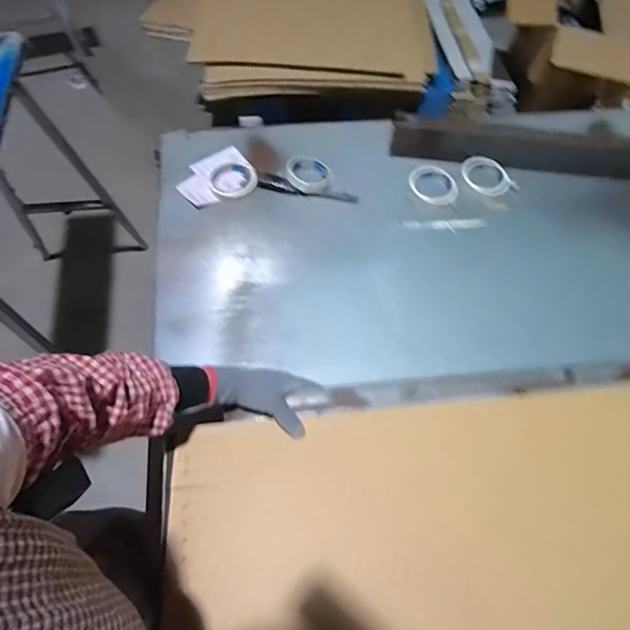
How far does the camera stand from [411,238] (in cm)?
81.8

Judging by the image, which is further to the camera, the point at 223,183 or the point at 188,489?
the point at 223,183

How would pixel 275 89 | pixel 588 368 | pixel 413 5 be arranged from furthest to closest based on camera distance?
1. pixel 275 89
2. pixel 413 5
3. pixel 588 368

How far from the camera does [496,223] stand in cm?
82.6

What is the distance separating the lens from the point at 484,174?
893 mm

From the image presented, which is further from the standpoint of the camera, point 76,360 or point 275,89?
point 275,89

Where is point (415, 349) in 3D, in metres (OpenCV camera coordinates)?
(0.164, 0.057, 0.713)

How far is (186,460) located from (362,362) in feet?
1.025

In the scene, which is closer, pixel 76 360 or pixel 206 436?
pixel 76 360

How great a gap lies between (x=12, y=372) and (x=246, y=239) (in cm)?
53.7

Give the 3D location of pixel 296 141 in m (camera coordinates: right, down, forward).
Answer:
(-0.039, -0.366, 0.923)

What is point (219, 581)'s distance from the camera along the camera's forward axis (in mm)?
480

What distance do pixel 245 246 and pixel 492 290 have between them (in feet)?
1.437

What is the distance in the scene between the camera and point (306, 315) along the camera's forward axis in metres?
0.750

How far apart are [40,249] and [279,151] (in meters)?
1.213

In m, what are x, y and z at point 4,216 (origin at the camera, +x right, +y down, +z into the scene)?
(-1.033, -0.328, 1.457)

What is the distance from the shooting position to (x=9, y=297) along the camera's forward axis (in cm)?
169.7

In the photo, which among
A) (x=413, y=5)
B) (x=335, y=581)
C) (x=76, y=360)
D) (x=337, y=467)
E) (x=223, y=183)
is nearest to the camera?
(x=76, y=360)

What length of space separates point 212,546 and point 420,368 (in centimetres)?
38.8

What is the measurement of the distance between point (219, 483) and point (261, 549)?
0.090 meters

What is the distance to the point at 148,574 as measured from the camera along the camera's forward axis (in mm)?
500

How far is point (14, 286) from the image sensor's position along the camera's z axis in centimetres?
168.1

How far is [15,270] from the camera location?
164.6 centimetres
